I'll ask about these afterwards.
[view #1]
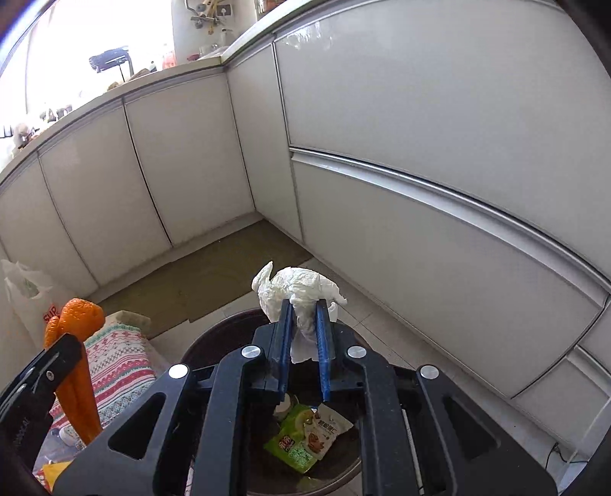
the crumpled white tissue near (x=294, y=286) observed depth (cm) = 11.7
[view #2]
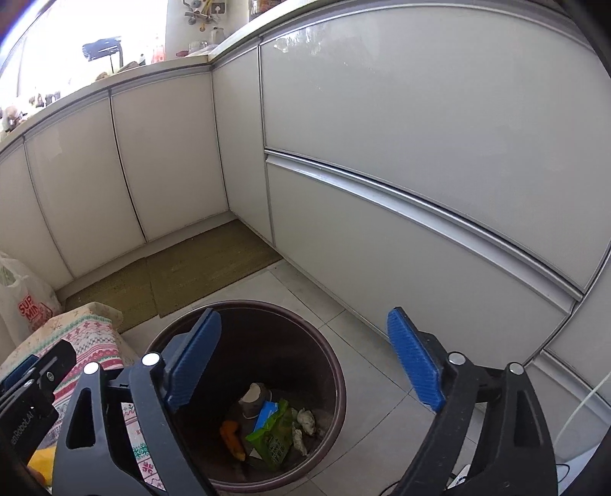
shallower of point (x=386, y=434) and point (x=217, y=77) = point (x=386, y=434)
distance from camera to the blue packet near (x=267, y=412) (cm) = 37.0
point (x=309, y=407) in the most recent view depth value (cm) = 39.4
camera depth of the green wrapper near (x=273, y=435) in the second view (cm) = 31.7
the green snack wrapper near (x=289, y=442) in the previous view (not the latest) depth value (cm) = 32.8
